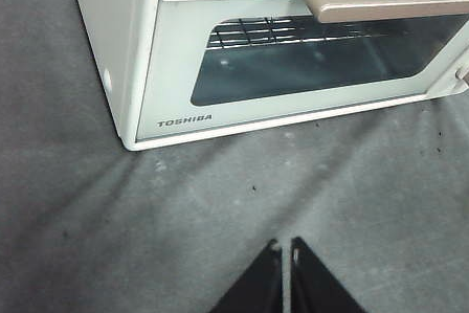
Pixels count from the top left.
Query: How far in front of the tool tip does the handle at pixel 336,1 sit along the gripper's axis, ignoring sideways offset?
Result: 148 millimetres
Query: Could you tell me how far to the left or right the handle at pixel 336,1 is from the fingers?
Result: 26 millimetres right
